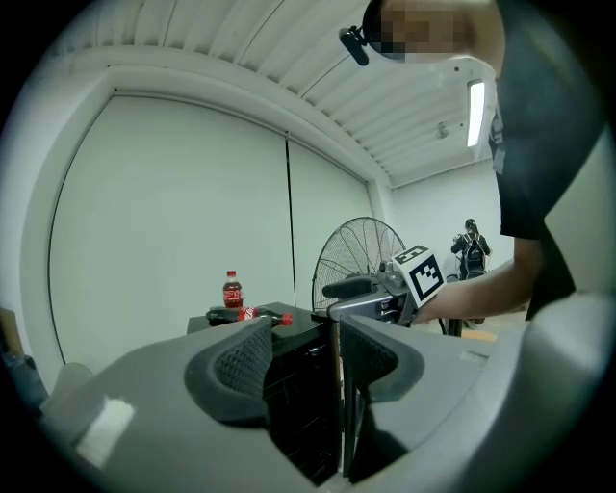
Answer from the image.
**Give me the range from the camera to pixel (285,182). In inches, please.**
49 in.

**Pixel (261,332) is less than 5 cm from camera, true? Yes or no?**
No

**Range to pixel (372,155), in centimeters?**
It's about 211 cm away.

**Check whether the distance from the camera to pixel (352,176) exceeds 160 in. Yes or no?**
No

